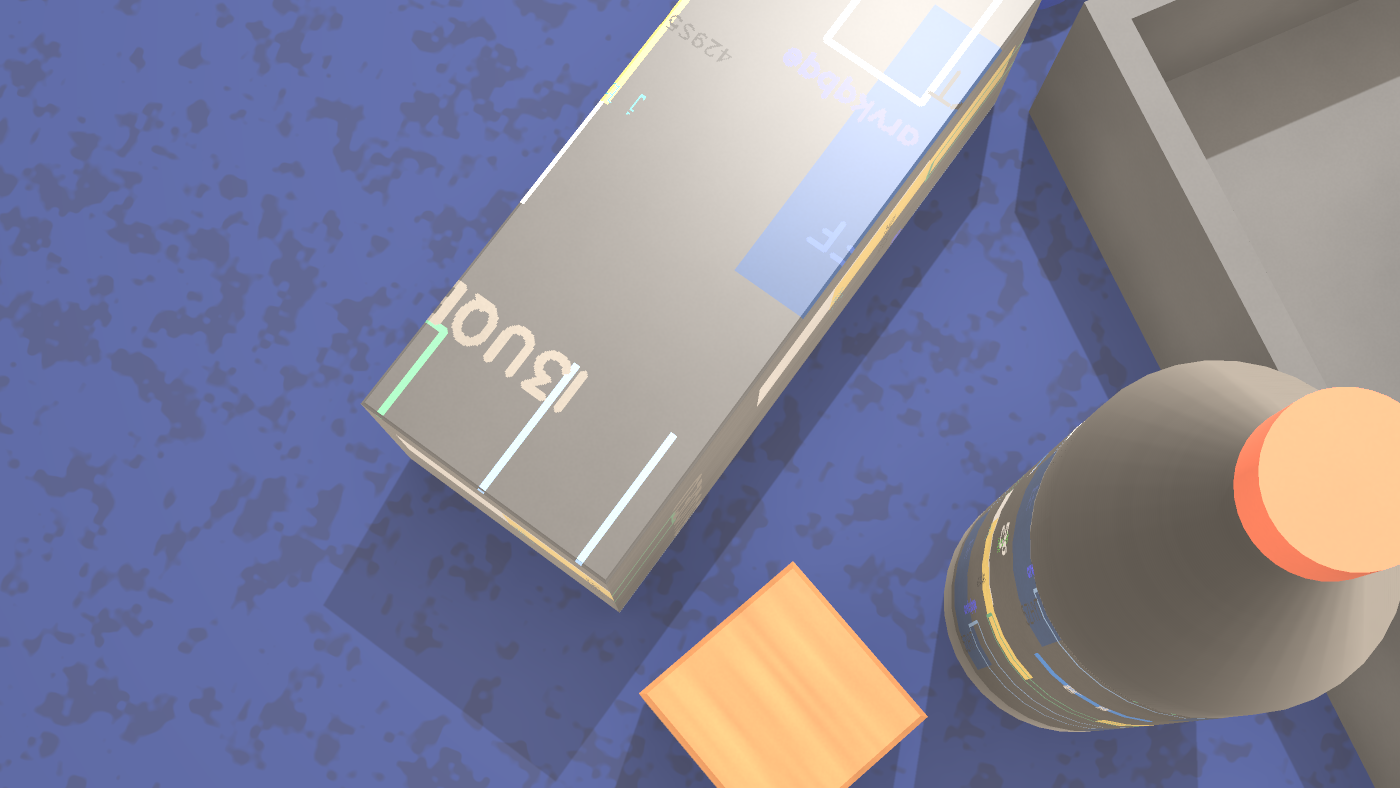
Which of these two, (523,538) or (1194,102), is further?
(1194,102)

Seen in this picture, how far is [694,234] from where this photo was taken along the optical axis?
1.399 feet

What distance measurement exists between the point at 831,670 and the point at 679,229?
116mm

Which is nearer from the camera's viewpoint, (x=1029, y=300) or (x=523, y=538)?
(x=523, y=538)

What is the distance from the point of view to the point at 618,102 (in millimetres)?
434

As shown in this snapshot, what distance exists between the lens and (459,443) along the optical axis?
16.34 inches

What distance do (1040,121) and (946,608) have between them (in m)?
0.146

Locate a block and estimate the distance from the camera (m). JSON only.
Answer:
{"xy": [783, 695], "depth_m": 0.427}

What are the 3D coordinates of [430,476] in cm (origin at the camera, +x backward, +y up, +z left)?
(-49.0, -2.3, 7.7)

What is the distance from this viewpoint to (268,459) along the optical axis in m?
0.491

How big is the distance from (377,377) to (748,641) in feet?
0.462

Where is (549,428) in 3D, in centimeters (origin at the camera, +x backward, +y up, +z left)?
(-41.6, -0.8, 3.6)

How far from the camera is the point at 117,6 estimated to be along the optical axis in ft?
1.707

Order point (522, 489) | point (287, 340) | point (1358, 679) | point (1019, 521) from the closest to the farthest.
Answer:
point (1019, 521), point (522, 489), point (1358, 679), point (287, 340)

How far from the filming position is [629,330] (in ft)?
1.381

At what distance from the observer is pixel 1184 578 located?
0.308m

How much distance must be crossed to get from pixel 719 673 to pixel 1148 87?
18.3 cm

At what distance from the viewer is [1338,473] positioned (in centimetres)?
27.4
